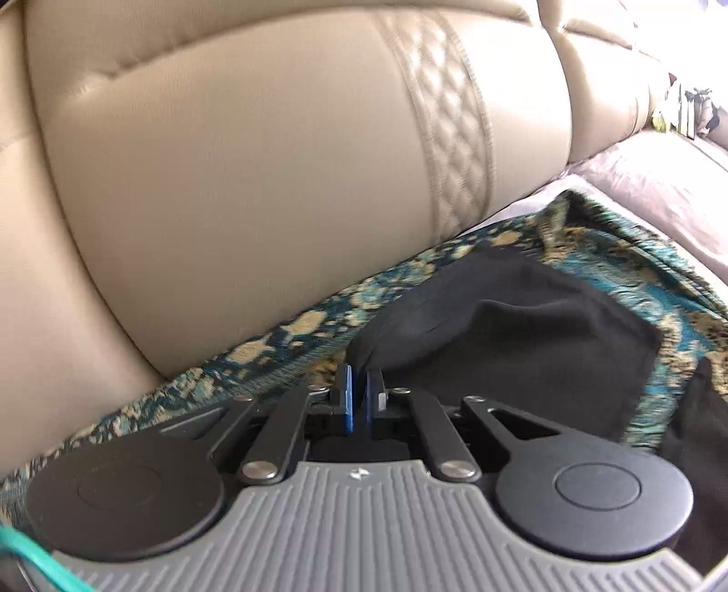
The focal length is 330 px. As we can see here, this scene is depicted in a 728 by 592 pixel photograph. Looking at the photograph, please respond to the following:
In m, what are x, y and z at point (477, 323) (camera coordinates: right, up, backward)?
(0.087, -0.024, -0.242)

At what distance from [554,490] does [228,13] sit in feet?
1.069

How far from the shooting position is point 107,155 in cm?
18.1

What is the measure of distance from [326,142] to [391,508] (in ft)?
0.816

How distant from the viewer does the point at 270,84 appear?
0.211 meters

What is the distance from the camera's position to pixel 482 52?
0.918 ft

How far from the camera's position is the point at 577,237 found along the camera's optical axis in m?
0.300

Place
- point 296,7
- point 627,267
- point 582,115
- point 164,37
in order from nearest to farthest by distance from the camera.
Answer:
point 164,37 < point 296,7 < point 627,267 < point 582,115

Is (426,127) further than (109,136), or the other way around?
(426,127)

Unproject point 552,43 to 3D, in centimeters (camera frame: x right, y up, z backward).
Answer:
(30.0, 38.7, -35.8)

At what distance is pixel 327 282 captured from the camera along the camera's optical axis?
0.969 feet

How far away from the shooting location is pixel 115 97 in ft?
0.566

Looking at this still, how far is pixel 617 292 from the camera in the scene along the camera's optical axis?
0.247 metres

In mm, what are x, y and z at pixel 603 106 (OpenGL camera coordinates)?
(462, 351, -447)

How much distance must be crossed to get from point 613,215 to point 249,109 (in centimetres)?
38.3

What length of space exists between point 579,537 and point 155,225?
27.2 cm

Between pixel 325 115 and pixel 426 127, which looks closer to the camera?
pixel 325 115

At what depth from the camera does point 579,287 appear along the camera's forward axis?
0.256 m

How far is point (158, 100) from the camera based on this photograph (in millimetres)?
185

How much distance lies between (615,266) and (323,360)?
0.299m

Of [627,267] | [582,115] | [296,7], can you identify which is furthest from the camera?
[582,115]

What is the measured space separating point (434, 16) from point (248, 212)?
10.72 inches

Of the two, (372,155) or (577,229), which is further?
(577,229)
